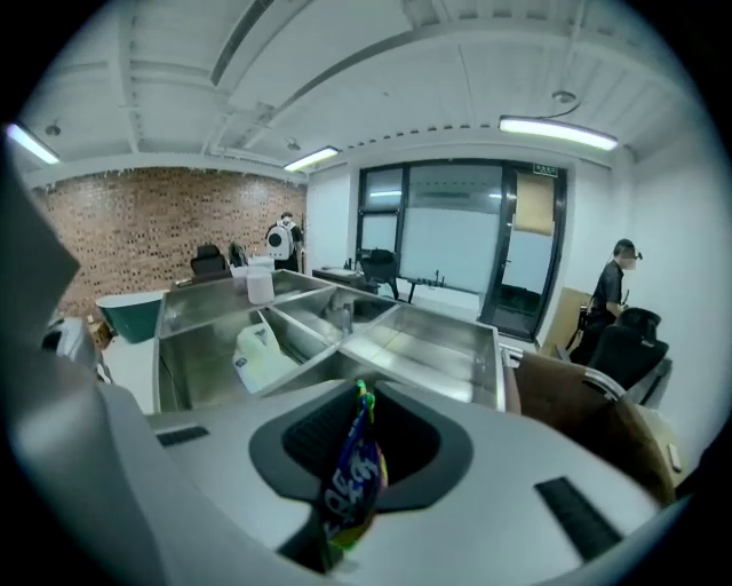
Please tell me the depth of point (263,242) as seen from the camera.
Somewhere near 11.2 ft.
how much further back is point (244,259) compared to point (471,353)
Approximately 6.9 ft.
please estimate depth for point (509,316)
Maybe 7.7 ft.
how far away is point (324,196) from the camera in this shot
Roughly 11.9 ft from the viewpoint.
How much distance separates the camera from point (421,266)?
10.0 ft or so.
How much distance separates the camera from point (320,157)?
Somewhere near 7.8 ft.
